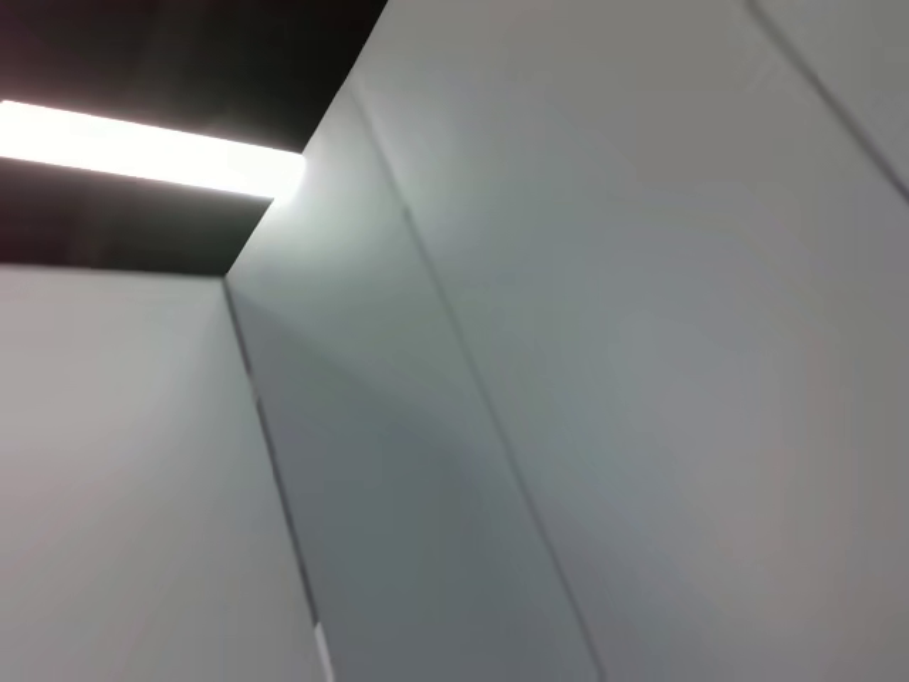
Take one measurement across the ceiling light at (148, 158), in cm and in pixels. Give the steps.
Actual size ~ 8.2 cm
Opposite edges: (145, 178), (153, 126)
Size in pixels = sqrt((153 - 145)**2 + (178 - 126)**2) = 53 px
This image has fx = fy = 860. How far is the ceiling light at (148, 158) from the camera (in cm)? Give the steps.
Distance = focal length * actual size / size in pixels = 860 * 8.2 / 53 = 133.1 cm
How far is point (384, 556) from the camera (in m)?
0.94
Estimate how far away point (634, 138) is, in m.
0.69
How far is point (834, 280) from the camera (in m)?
0.56
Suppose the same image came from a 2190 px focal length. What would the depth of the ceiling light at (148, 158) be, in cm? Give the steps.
Distance = focal length * actual size / size in pixels = 2190 * 8.2 / 53 = 338.8 cm
